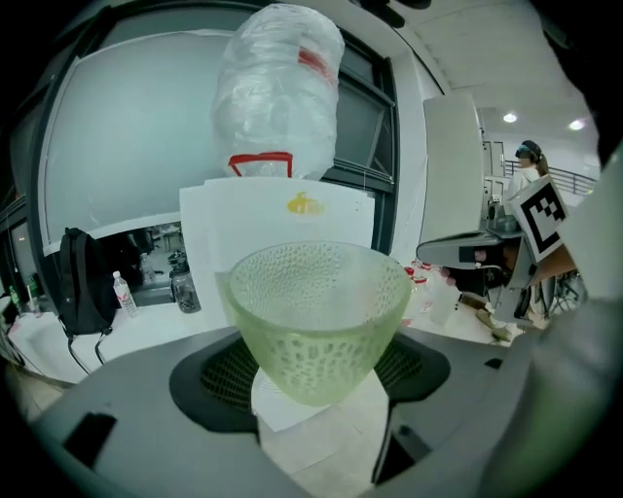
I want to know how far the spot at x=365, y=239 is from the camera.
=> 25.4 centimeters
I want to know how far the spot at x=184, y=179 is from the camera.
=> 51.3 centimeters
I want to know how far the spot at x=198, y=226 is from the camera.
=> 12.5 centimeters
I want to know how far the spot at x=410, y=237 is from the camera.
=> 110.6 centimeters
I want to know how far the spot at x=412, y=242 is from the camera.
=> 109.6 centimeters
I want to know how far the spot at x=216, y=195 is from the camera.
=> 12.8 centimeters
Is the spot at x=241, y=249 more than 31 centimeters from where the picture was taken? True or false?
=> false
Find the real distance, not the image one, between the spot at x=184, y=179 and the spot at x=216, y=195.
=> 68.7 centimeters
